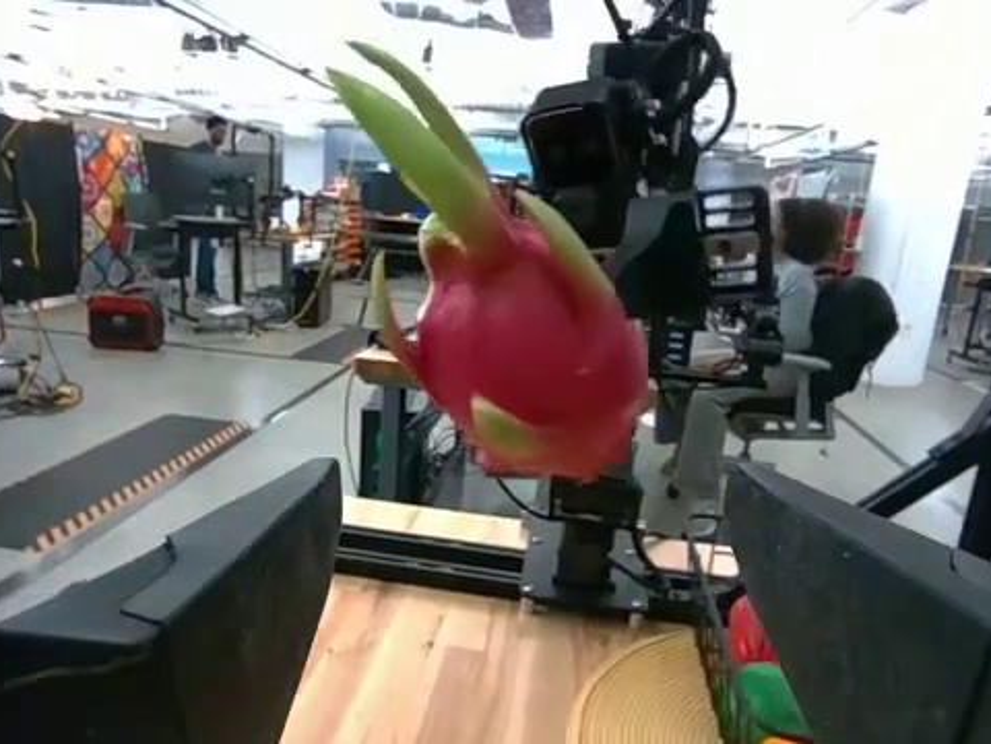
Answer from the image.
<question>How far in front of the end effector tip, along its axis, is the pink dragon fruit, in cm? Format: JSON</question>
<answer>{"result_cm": 2}</answer>
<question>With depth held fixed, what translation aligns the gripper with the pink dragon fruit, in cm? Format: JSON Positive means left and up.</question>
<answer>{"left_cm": 0, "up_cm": 2}</answer>
